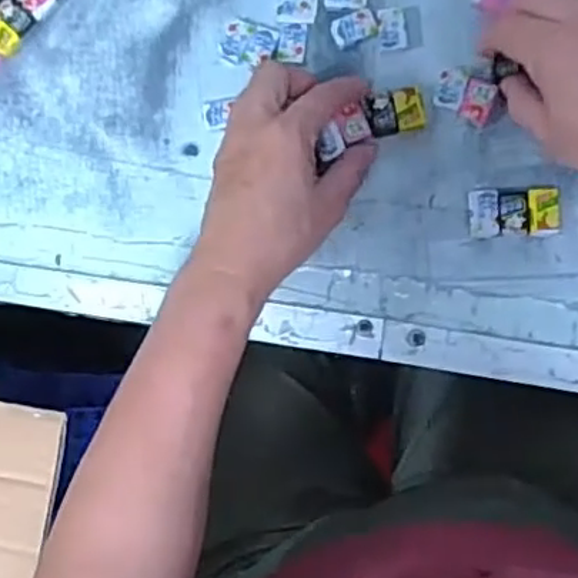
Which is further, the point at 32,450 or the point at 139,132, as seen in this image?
the point at 139,132

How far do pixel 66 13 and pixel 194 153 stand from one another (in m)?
0.129

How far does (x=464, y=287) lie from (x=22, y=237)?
28.4cm

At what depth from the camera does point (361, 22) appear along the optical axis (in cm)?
51.4

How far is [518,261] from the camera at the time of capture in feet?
1.627

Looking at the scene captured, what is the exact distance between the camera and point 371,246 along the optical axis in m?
0.507

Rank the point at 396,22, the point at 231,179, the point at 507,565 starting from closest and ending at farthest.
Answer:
the point at 507,565
the point at 231,179
the point at 396,22

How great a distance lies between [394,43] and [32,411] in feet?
1.029

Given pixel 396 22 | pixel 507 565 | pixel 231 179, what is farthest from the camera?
pixel 396 22

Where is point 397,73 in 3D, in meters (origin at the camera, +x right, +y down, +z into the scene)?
(0.067, -0.134, 0.515)

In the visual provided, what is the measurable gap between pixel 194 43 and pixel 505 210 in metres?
0.225

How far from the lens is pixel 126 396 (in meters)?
0.417

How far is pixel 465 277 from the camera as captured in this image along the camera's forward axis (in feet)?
1.637

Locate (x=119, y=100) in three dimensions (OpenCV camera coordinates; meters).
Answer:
(-0.112, -0.123, 0.536)

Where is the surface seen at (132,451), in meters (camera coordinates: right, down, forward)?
(-0.078, 0.081, 0.399)

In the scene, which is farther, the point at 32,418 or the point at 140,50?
the point at 140,50

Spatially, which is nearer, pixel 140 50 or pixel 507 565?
pixel 507 565

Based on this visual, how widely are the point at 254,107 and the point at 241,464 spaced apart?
267 mm

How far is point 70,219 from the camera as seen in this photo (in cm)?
53.0

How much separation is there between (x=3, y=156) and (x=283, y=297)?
0.210 metres

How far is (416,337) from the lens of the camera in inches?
19.60

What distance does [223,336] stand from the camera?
421 millimetres

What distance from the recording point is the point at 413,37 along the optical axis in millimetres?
514
